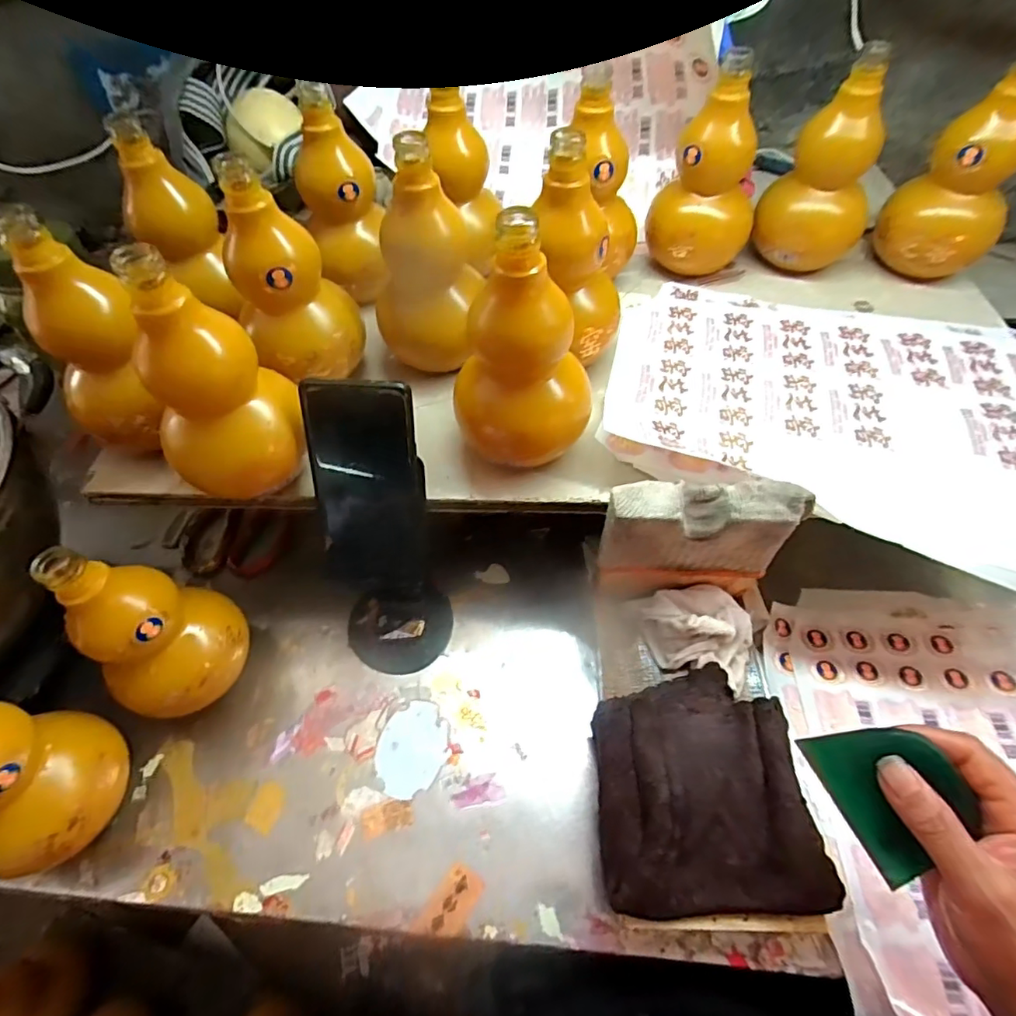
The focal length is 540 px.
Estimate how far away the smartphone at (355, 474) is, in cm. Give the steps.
Edge pixels: (354, 381), (384, 592)
Actual span across the view ≈ 16.1 cm
Span in pixels = √((384 − 354)² + (592 − 381)²) = 213 px
Distance from the camera = focal length × actual span ÷ span in pixels = 540 × 16.1 ÷ 213 = 40.8 cm
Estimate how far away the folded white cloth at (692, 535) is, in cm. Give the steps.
Edge pixels: (608, 502), (810, 513)
Actual span across the view ≈ 15.1 cm
Span in pixels = √((810 − 608)² + (513 − 502)²) = 202 px
Distance from the camera = focal length × actual span ÷ span in pixels = 540 × 15.1 ÷ 202 = 40.4 cm
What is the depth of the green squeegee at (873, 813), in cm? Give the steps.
Edge pixels: (811, 737), (909, 884)
Actual span across the view ≈ 9.2 cm
Span in pixels = √((909 − 811)² + (884 − 737)²) = 177 px
Distance from the camera = focal length × actual span ÷ span in pixels = 540 × 9.2 ÷ 177 = 28.1 cm
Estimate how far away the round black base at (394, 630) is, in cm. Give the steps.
Edge pixels: (347, 630), (452, 630)
Actual span across the view ≈ 9.4 cm
Span in pixels = 452 − 347 = 105 px
Distance from the camera = focal length × actual span ÷ span in pixels = 540 × 9.4 ÷ 105 = 48.3 cm
